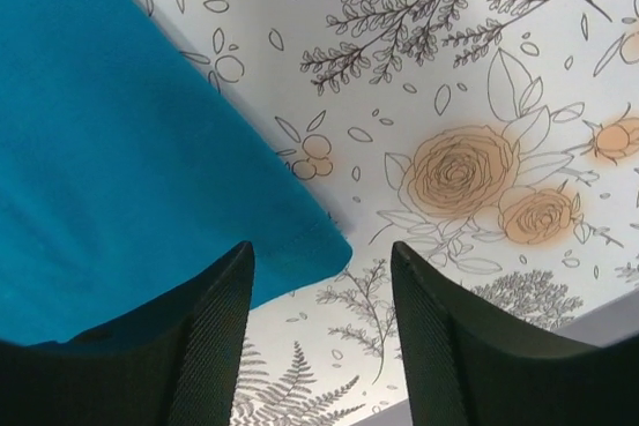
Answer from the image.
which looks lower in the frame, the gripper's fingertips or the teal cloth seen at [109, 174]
The gripper's fingertips
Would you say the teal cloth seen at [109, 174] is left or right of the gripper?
Left!
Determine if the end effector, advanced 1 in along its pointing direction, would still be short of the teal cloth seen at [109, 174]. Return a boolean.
False
